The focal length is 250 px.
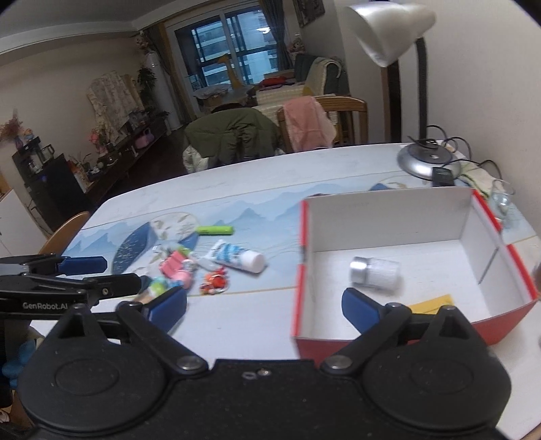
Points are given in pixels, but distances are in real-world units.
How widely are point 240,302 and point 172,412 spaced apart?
0.353m

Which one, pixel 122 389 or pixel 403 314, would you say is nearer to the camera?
pixel 122 389

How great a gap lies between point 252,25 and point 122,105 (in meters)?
2.751

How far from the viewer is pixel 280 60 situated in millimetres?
4014

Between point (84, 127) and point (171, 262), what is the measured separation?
3.412 metres

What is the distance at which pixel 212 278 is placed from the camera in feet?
1.350

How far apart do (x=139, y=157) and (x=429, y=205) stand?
3961 millimetres

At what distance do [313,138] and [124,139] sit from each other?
331.9cm

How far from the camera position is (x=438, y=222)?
13.39 inches

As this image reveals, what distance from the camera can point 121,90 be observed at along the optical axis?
3.185 meters

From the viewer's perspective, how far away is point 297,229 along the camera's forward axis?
47.9 cm

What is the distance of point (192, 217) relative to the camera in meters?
0.599

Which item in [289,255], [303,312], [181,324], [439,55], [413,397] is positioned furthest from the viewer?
[439,55]

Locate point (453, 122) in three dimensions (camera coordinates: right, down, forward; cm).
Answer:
(64.1, -36.9, 62.1)

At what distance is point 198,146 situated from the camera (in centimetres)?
137.4

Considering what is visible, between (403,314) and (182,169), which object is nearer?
(403,314)

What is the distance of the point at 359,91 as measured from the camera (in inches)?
71.83

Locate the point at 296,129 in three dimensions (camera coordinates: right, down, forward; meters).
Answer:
(0.150, -0.503, 1.169)

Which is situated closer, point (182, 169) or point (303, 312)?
point (303, 312)

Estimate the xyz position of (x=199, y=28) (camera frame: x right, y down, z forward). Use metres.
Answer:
(-1.273, -3.910, 3.584)

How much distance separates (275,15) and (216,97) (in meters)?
2.197

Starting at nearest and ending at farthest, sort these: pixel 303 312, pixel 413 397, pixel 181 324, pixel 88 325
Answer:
pixel 413 397 → pixel 88 325 → pixel 303 312 → pixel 181 324

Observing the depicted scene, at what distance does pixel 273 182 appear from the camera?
62.7 cm
